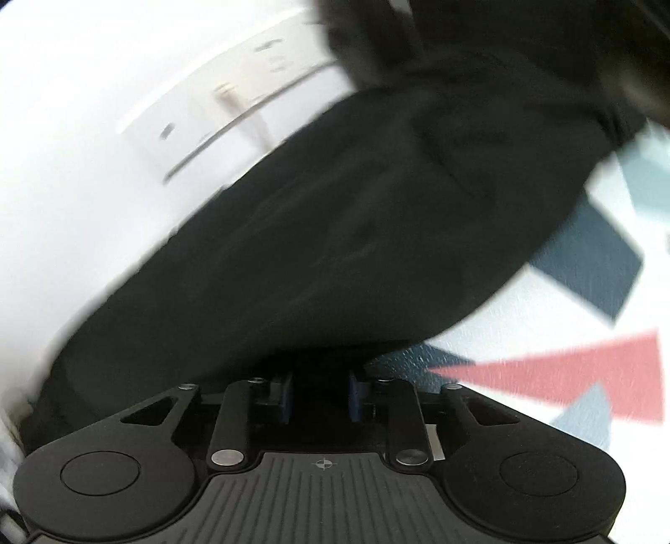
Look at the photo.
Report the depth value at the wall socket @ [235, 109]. Around 0.360m.
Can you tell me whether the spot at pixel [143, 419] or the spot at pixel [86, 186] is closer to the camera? It's the spot at pixel [143, 419].
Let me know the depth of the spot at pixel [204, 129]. 0.357m from the camera.
